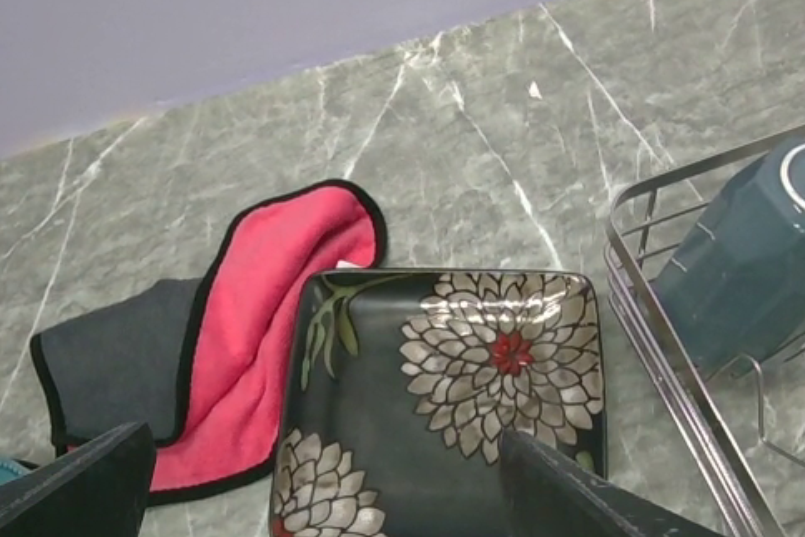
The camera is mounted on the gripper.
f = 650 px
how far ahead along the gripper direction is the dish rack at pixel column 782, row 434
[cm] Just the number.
13.4
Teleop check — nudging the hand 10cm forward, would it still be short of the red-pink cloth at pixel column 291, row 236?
Yes
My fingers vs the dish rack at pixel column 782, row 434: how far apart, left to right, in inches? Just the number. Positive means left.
-10.3
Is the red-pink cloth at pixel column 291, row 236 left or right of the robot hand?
left
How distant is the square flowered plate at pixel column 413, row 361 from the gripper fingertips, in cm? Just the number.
28.4
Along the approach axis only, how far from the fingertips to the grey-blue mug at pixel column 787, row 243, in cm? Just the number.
14.3
